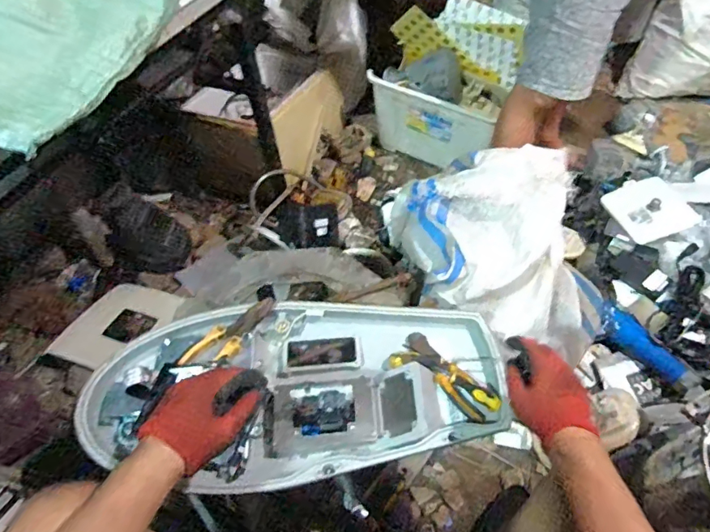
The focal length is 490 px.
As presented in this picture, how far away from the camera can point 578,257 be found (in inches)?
47.70

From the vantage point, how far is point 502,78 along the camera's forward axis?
144.0 centimetres

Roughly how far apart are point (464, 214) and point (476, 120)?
0.599m

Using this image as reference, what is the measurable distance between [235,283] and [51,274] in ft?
2.284

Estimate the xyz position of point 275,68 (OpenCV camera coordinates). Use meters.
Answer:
(-0.255, -0.645, 1.622)

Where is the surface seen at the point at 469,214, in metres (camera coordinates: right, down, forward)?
(0.216, -0.097, 0.893)

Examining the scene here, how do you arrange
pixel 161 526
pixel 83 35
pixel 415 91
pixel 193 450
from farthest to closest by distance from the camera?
1. pixel 415 91
2. pixel 161 526
3. pixel 83 35
4. pixel 193 450

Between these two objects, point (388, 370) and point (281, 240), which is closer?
point (388, 370)

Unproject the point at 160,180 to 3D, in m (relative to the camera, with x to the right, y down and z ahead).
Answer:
(-0.552, -0.246, 1.457)

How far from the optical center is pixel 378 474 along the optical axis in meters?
0.966

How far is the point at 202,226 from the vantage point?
1470mm

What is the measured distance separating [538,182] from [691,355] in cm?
56.7

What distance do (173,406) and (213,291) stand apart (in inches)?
15.38

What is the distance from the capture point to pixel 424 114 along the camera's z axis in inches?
56.28

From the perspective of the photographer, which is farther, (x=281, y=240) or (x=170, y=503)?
(x=281, y=240)

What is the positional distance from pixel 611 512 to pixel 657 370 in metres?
0.695

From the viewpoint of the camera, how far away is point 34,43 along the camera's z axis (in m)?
0.640

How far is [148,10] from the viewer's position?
2.281 ft

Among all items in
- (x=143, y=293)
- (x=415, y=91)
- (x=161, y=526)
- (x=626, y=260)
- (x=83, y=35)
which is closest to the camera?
(x=83, y=35)

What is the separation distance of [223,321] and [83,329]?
0.606m

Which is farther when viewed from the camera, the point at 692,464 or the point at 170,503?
the point at 170,503

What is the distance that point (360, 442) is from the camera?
684 mm

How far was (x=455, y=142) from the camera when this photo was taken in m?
1.435
